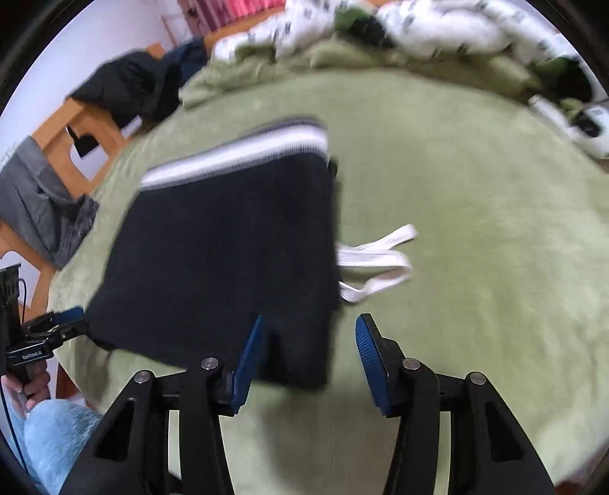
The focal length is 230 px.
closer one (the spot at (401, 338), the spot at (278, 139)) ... the spot at (401, 338)
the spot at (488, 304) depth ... 14.9 cm
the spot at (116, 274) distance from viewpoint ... 22.3 cm
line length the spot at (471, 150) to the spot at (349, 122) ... 19.1 cm
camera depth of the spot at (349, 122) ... 32.3 cm
